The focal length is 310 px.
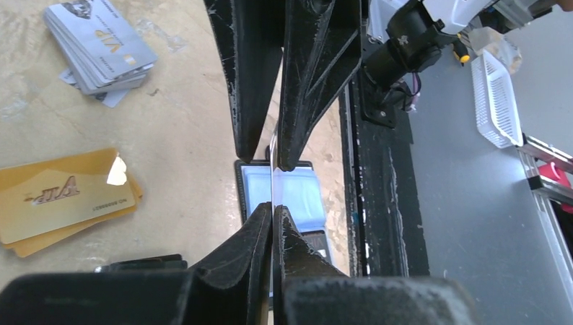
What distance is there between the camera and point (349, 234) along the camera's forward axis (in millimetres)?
394

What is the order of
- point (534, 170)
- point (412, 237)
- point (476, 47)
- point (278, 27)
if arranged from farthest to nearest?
point (476, 47) → point (534, 170) → point (412, 237) → point (278, 27)

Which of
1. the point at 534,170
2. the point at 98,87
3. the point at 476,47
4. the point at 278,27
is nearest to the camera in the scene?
the point at 278,27

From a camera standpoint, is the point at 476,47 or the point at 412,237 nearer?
the point at 412,237

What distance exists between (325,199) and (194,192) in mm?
165

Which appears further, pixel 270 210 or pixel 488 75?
pixel 488 75

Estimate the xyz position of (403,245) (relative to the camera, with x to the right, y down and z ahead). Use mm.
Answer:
(160, 114, 422)

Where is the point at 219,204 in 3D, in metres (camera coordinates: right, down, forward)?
(-0.070, 0.043, 0.321)

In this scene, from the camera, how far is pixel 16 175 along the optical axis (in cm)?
22.8

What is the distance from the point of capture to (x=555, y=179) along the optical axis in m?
0.741

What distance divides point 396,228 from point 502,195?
1.119ft

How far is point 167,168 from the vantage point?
30.9cm

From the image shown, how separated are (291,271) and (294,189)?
0.291m

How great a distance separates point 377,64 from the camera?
0.507 metres

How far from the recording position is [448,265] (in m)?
0.453

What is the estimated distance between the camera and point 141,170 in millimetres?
295

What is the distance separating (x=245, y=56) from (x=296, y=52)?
0.088 feet

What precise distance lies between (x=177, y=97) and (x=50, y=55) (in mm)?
118

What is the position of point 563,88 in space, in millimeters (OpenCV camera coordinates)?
(1963, -523, 2144)

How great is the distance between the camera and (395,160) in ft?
1.590

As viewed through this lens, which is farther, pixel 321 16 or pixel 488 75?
pixel 488 75

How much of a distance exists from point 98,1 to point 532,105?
2.855 metres

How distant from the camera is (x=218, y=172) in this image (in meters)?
0.335
